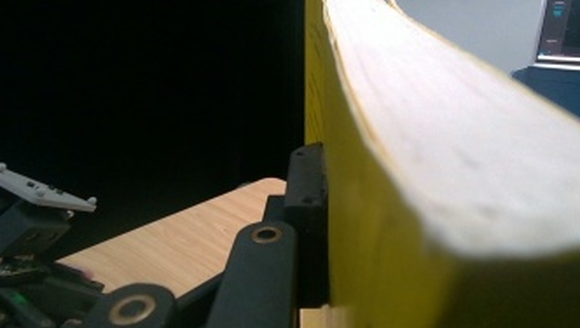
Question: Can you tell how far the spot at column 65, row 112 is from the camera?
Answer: 1166 millimetres

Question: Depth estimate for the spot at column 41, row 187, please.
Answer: 261 millimetres

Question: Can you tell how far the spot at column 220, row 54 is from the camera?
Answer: 1516 millimetres

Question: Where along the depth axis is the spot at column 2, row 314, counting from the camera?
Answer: 220 millimetres

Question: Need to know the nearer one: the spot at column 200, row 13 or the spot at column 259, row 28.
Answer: the spot at column 200, row 13

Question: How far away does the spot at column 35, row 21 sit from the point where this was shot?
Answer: 1041 millimetres

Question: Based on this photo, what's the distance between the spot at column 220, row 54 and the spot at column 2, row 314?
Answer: 1399 millimetres

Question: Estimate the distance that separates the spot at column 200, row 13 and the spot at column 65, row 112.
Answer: 565 millimetres

